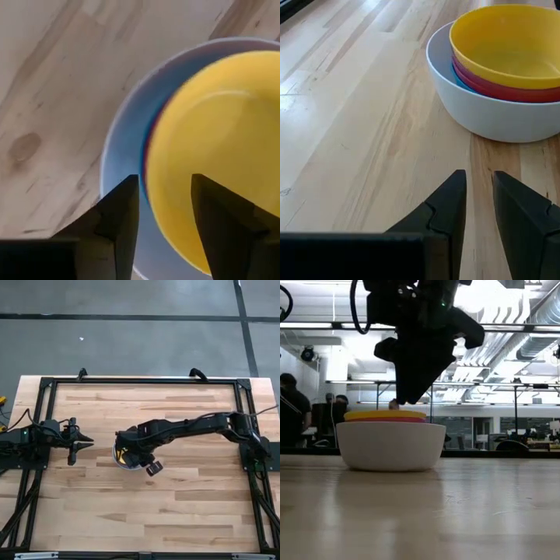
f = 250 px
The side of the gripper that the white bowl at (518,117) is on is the right.
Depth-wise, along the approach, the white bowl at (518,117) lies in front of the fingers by 8 cm.
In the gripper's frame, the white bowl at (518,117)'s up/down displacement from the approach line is 1 cm up.
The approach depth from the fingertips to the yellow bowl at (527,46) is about 18 cm.
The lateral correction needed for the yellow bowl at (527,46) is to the right.
